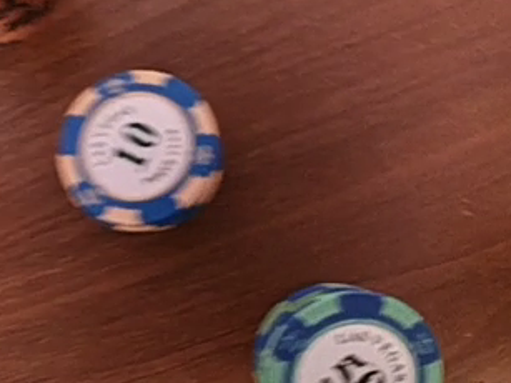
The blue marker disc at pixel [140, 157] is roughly 4.2 cm across.
